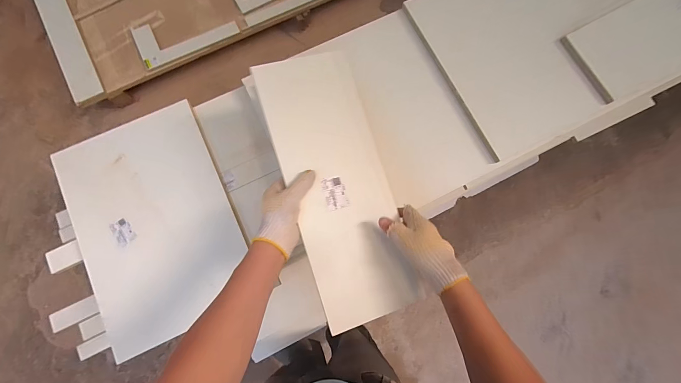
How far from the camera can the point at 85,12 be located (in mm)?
1450

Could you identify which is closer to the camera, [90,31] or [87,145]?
[87,145]

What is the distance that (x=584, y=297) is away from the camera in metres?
1.377

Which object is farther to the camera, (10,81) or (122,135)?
(10,81)

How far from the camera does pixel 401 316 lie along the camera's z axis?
1.418 m

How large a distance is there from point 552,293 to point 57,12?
104.44 inches

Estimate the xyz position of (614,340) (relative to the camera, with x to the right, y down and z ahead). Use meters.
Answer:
(1.189, 0.648, 1.328)

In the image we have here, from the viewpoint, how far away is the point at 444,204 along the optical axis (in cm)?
132.9

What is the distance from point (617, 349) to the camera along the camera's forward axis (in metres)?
1.321

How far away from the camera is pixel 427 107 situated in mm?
696

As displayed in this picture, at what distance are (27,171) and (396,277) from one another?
199.4cm

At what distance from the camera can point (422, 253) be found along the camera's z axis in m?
0.464

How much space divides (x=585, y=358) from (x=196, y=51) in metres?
2.239

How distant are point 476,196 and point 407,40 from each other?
961 mm

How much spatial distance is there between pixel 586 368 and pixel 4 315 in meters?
2.582

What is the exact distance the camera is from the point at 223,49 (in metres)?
1.470

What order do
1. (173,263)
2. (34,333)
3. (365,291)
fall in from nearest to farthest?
(365,291), (173,263), (34,333)

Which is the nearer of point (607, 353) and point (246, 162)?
point (246, 162)

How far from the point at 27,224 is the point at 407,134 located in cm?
178.0

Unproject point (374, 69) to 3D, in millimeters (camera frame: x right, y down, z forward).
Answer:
(77, -278, 696)

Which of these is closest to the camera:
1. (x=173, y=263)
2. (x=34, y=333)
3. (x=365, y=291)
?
(x=365, y=291)

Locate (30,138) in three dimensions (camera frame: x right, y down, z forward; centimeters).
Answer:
(-158.6, -27.0, 156.5)

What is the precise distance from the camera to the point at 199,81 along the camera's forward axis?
1.528 m
